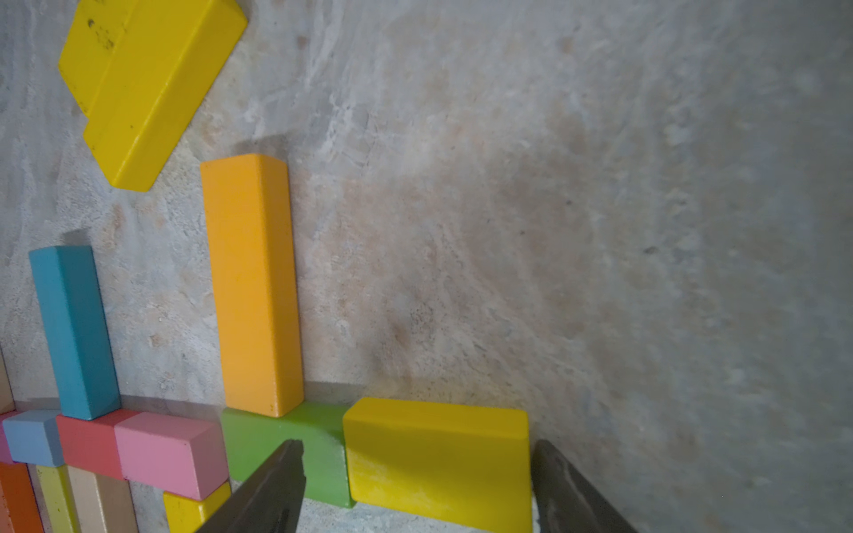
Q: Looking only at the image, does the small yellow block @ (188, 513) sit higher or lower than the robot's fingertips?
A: Lower.
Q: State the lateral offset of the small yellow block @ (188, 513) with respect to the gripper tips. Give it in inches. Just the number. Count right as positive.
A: -4.3
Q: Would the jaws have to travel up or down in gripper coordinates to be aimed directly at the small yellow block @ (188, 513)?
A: down
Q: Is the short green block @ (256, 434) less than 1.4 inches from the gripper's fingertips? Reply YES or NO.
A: NO.
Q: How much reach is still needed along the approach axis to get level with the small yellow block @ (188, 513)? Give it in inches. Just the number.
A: 0.7
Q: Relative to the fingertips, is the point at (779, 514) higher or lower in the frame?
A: Lower.
